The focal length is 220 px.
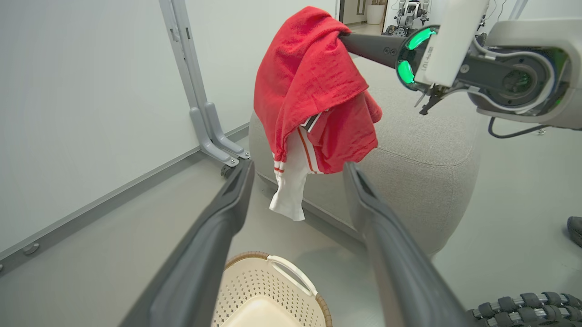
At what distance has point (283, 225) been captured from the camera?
2.227 ft

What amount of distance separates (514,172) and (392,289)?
115.6 cm

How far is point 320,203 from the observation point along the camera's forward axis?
565 millimetres

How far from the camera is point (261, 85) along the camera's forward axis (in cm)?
24.7

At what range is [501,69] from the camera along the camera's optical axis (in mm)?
148

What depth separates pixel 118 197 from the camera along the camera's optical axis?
2.513 feet

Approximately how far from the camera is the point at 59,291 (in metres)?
0.52

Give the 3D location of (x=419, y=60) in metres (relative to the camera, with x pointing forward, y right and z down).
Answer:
(0.187, 0.109, -0.082)

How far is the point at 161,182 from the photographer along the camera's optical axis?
838mm

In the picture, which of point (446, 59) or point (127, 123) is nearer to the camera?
point (446, 59)

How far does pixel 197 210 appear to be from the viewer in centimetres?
72.7

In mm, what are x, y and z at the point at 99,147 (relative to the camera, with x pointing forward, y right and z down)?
(626, -558, -26)

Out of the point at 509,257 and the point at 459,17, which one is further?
the point at 509,257

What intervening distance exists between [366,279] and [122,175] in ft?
2.58

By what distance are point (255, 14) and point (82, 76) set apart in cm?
64.0

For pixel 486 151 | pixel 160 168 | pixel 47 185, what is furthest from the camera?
pixel 486 151

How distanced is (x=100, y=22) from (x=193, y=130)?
41.8 centimetres

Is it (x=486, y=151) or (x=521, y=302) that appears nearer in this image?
(x=521, y=302)

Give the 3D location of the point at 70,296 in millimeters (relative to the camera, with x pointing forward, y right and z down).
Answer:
(508, -544, 345)

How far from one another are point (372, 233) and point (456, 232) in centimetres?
74.9

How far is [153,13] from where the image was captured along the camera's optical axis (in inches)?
24.51

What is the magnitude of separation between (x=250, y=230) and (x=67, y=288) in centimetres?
48.1

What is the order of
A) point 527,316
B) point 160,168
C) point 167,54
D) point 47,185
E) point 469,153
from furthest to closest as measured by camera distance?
point 160,168
point 167,54
point 47,185
point 469,153
point 527,316
